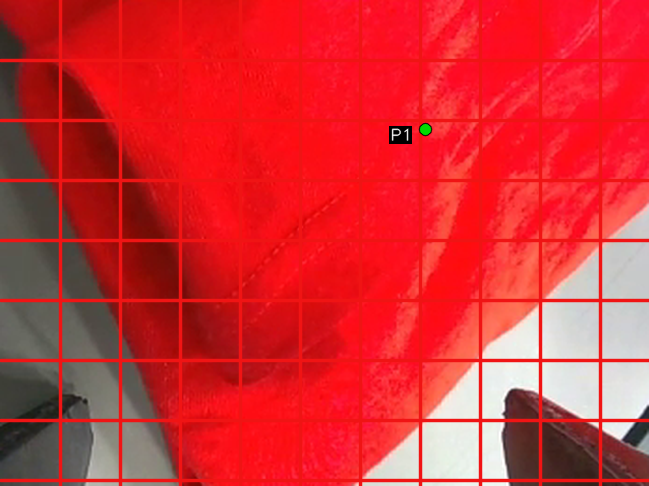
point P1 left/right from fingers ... 1.0 in right
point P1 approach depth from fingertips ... 1.3 in
